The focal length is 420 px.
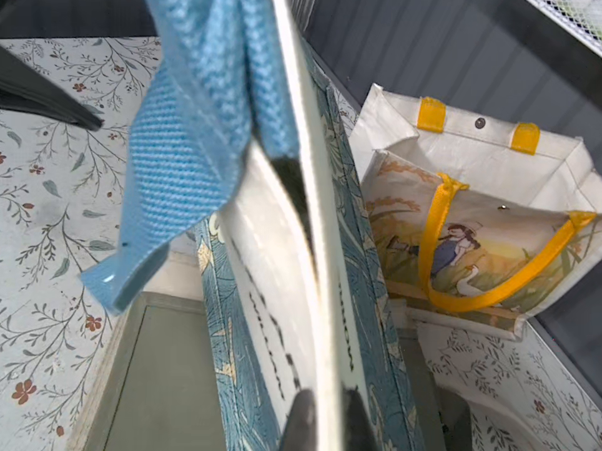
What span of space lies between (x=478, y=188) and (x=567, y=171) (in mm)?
114

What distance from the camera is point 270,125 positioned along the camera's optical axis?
7.4cm

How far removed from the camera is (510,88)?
0.59 metres

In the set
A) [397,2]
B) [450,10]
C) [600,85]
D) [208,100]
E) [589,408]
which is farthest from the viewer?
[397,2]

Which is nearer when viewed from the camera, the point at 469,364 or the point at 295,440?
the point at 295,440

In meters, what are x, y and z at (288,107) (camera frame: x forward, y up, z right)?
(0.073, 0.020, -0.002)

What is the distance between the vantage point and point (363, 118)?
1.502 feet

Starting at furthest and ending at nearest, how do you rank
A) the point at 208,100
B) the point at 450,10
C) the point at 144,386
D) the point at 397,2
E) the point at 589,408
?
1. the point at 397,2
2. the point at 450,10
3. the point at 589,408
4. the point at 144,386
5. the point at 208,100

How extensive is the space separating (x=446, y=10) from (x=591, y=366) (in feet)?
1.80

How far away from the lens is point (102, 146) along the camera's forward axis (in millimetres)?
598

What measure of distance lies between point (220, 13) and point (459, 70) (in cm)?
67.4

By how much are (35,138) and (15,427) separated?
0.34m

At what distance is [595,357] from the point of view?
1.947ft

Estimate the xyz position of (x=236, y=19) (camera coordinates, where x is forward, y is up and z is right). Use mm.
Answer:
(69, 33, -11)

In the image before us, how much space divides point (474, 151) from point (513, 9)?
0.22m

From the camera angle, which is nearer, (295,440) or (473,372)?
(295,440)

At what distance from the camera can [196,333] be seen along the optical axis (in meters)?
0.43

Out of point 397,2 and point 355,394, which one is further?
point 397,2

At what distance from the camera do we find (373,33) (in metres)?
0.78

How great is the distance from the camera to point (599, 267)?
0.56 metres

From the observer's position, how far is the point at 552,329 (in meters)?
0.64

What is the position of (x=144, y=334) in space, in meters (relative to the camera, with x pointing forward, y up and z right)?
(0.422, -0.092, -0.145)
